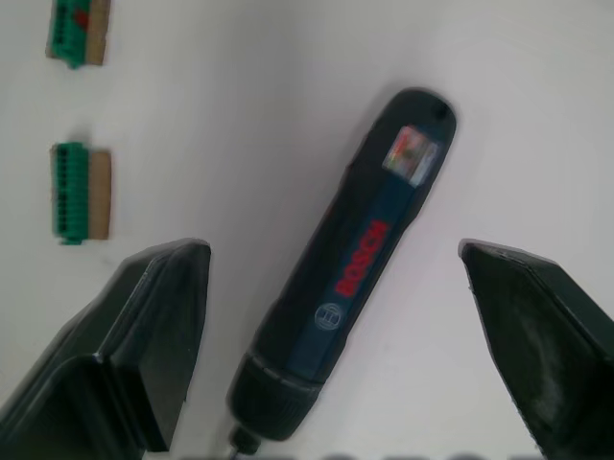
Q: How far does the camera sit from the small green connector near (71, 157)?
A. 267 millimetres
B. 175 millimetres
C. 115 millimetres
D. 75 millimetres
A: B.
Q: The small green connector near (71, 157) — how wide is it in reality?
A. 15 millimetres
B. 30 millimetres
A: A.
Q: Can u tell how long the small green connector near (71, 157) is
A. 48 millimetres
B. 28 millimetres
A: A.
